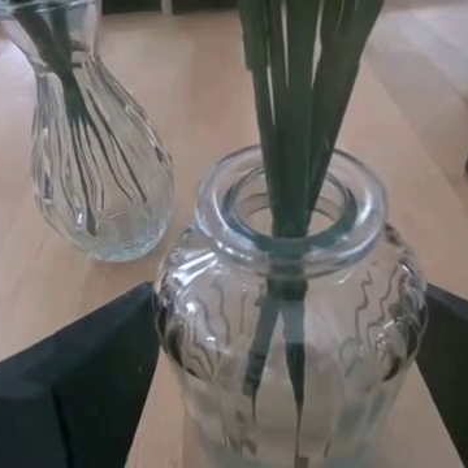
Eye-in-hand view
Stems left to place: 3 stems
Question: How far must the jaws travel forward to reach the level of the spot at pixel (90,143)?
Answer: about 7.0 centimetres

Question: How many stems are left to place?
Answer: 3 stems

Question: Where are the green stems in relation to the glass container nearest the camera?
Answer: The green stems are in the glass container, sticking up out of its opening.

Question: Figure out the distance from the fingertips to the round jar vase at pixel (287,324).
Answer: about 2.6 centimetres

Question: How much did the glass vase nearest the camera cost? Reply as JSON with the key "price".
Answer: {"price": "can't tell from the photo"}

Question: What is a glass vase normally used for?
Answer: Holding cut flowers or stems

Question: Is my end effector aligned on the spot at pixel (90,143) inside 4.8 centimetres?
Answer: no

